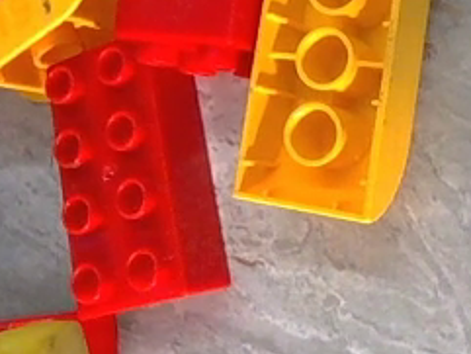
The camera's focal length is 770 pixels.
the flat red brick at pixel <133, 171> width estimate (millimetres) ... 36
viewer distance to the yellow brick at pixel <335, 67> (millimetres) ... 164
depth of the flat red brick at pixel <133, 171> (millimetres) ... 180
the flat red brick at pixel <133, 171> len (millimetres) ... 61
Euclidean the flat red brick at pixel <133, 171>–the yellow brick at pixel <335, 67> (millimetres) ... 56
